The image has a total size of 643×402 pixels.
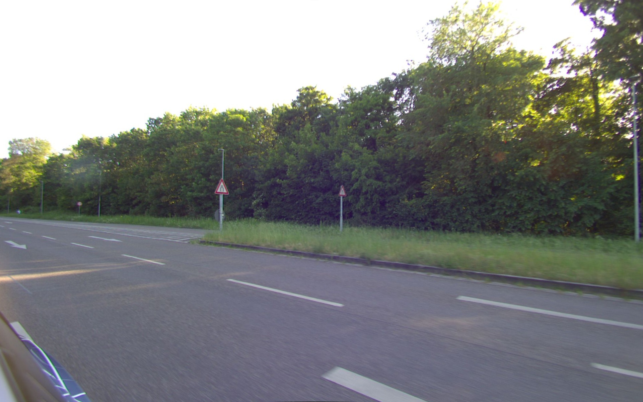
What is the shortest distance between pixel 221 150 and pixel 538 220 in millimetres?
34235

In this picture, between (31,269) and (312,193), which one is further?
(312,193)

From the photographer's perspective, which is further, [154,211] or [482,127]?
[154,211]

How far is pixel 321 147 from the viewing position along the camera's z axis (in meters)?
31.2

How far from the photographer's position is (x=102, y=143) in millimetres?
64146

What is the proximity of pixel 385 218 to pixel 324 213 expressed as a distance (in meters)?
5.97

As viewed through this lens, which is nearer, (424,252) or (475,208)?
(424,252)

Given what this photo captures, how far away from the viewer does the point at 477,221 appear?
884 inches

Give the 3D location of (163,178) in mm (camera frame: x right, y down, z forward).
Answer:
(-20777, -2822, 45413)

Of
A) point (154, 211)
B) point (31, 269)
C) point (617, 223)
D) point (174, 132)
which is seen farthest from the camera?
point (174, 132)

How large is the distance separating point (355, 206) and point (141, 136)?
172 feet

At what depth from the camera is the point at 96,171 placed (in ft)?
202

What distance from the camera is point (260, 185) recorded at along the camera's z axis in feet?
130

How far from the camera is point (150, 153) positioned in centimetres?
5237

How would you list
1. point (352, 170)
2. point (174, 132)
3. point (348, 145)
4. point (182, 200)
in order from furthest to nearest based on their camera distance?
point (174, 132)
point (182, 200)
point (348, 145)
point (352, 170)

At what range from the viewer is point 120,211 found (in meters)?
58.2

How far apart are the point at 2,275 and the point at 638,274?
1315 cm

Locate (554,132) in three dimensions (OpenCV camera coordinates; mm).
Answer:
(15067, -4156, 21182)

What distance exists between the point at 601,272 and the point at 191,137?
46.0 meters

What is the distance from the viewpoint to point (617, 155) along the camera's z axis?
2207cm

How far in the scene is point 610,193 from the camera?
725 inches

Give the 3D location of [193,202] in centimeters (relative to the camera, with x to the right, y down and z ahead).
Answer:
(-1569, 36, 4259)

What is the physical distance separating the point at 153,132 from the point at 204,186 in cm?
2836
